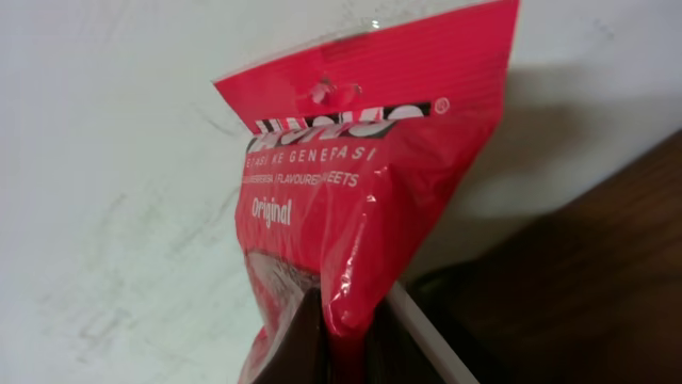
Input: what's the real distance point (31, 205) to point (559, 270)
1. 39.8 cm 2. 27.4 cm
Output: 2
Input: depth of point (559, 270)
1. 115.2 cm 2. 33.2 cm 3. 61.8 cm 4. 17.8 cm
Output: 4
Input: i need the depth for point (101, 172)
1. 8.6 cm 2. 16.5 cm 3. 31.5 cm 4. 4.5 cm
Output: 2
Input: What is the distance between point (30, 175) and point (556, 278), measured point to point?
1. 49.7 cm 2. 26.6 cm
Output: 2
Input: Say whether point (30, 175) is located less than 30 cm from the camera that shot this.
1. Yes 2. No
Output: 1
